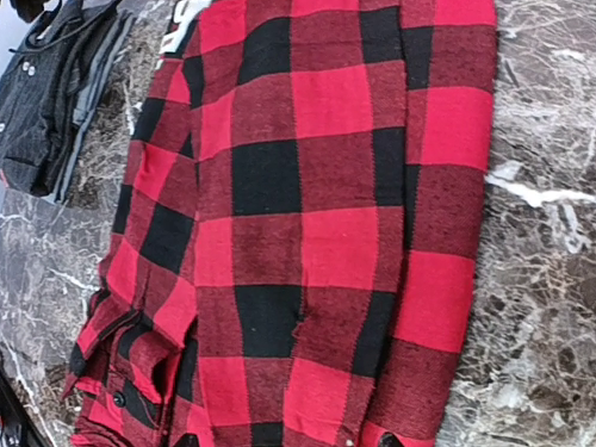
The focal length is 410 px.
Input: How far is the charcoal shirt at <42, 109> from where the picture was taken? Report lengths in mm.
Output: 343 mm.
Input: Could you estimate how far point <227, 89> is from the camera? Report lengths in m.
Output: 0.237 m.
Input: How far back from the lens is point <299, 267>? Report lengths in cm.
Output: 19.8 cm.
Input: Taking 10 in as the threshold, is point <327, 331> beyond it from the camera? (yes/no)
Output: No.
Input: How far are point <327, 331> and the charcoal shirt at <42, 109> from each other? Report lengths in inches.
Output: 14.0 in.
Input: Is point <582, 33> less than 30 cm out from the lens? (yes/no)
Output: Yes.
